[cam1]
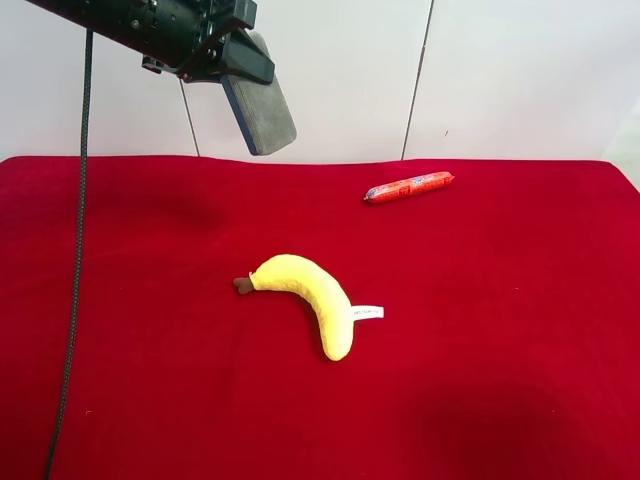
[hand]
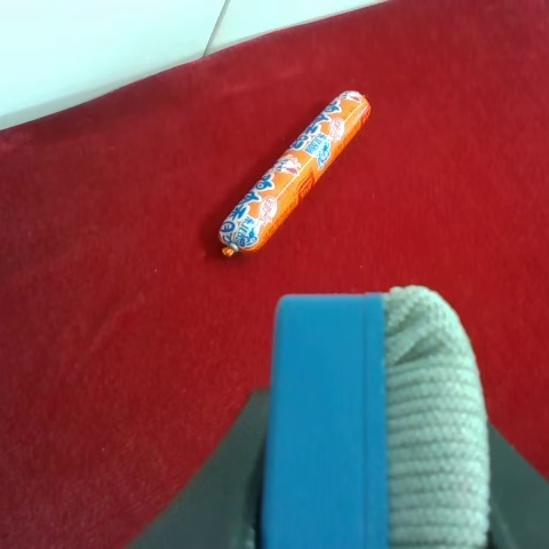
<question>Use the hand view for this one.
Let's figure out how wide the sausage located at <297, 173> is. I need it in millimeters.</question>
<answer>Around 29 millimetres.</answer>
